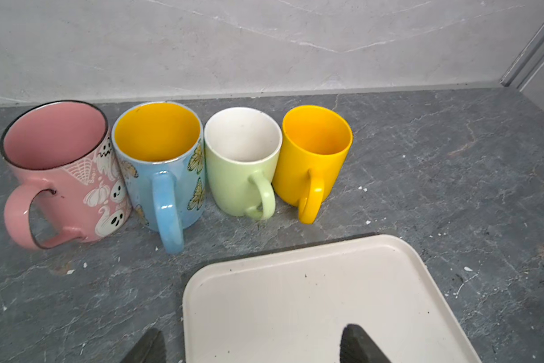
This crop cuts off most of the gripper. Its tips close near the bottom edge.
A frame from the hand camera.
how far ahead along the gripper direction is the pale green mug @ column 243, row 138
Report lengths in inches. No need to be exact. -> about 11 in
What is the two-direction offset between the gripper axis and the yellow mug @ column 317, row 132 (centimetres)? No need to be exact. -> 8 cm to the right, 3 cm down
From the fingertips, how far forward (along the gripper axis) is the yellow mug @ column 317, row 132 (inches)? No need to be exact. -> about 12 in
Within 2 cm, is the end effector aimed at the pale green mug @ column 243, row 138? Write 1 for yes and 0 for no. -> 0
